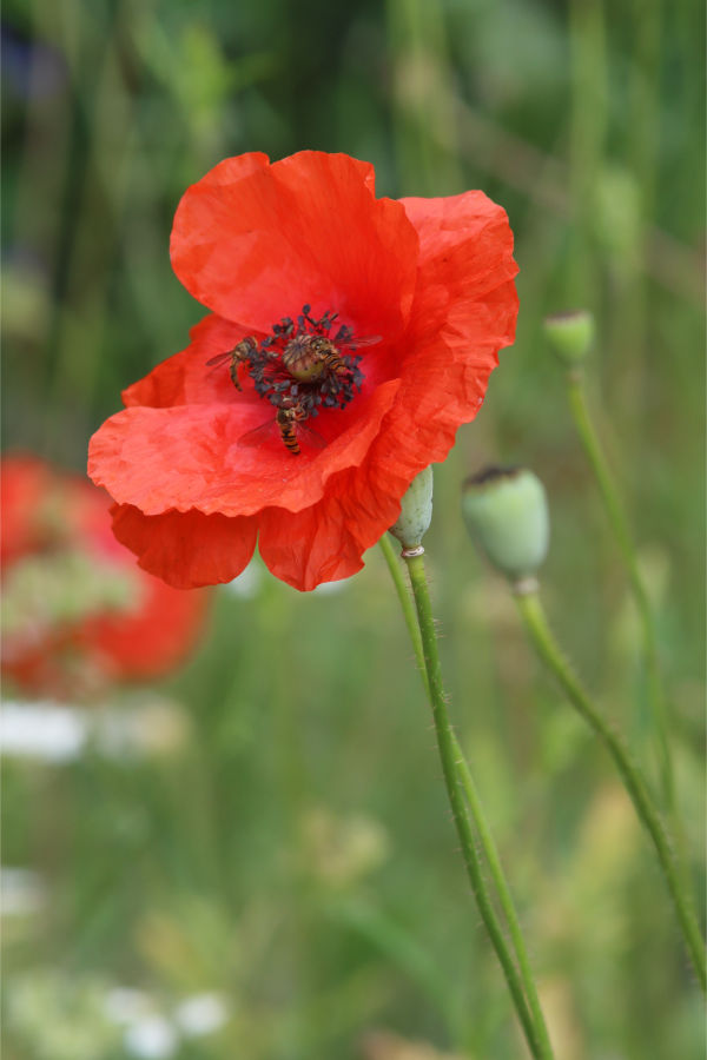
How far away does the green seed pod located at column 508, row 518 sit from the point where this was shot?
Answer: Approximately 253 millimeters.
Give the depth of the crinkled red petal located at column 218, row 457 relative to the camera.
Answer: Approximately 239 millimeters.
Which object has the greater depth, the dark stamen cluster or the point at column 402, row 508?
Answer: The dark stamen cluster.
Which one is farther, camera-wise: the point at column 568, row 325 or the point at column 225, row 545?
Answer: The point at column 568, row 325.
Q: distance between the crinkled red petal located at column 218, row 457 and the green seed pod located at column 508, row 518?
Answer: Approximately 44 millimeters.
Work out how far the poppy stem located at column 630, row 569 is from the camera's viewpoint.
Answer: Approximately 258 millimeters.
